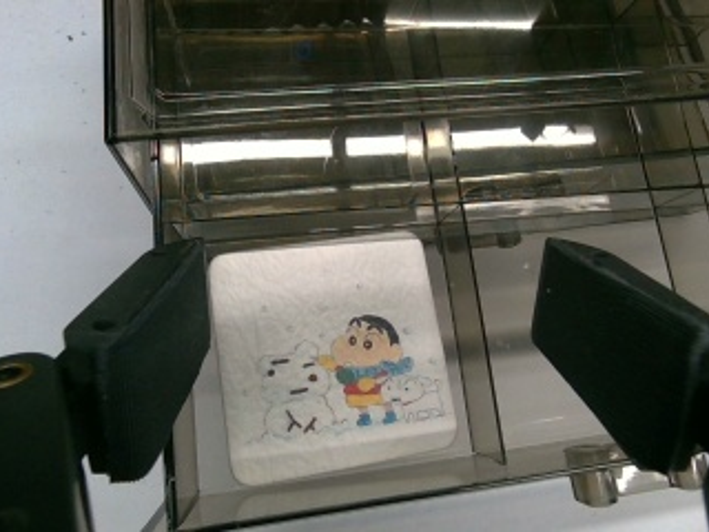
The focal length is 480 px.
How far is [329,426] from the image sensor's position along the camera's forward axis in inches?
4.62

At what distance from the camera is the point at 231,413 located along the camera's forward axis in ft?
0.38

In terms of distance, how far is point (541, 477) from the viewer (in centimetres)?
10.5

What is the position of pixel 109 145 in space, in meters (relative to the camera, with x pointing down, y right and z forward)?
(-0.025, -0.051, 0.098)

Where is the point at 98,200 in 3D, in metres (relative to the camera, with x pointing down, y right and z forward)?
(-0.027, -0.106, 0.195)

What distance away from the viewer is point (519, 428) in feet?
0.65

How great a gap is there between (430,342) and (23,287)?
0.523 feet

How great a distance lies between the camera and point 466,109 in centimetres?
11.4

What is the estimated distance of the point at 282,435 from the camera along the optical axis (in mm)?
115

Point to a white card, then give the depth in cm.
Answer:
(331,362), 12.0 cm

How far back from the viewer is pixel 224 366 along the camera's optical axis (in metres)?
0.12

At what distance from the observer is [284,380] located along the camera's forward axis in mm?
118

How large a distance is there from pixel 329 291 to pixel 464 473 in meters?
0.05

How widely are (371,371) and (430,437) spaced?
0.02 metres

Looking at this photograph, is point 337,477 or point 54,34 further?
point 54,34

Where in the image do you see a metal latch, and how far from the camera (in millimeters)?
(590, 486), 115 millimeters

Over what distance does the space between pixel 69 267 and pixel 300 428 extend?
5.05 inches

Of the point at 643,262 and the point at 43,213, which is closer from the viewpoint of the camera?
the point at 43,213

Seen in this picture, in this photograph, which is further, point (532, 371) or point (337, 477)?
point (532, 371)
